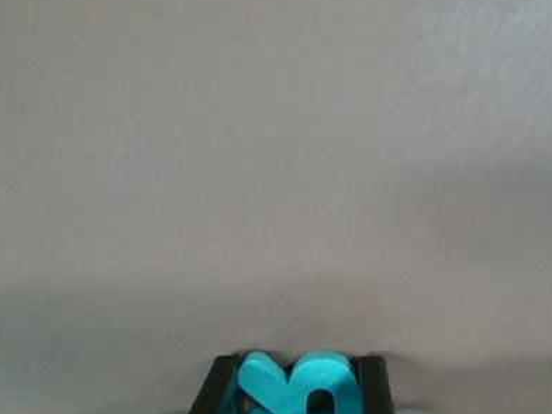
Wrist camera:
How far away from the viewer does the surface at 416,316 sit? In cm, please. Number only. 15.7
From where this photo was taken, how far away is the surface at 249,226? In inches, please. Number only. 6.4
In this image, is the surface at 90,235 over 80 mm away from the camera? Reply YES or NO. YES
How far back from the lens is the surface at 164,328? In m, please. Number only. 0.170
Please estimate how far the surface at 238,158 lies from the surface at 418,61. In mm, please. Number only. 60
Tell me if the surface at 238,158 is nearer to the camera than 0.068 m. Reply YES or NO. NO
